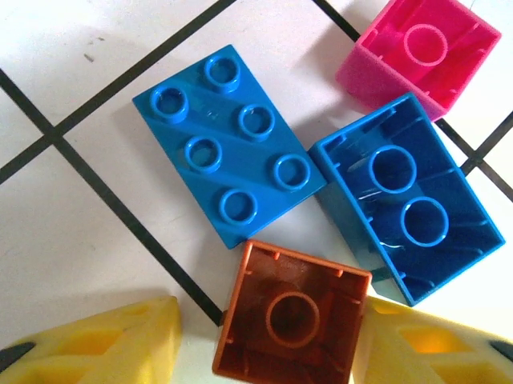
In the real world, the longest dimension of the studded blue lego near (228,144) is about 0.047 metres.
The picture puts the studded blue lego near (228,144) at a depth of 0.084 metres.
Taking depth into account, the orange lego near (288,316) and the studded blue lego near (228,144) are 0.051 metres apart.
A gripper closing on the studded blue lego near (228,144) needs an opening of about 0.031 metres.
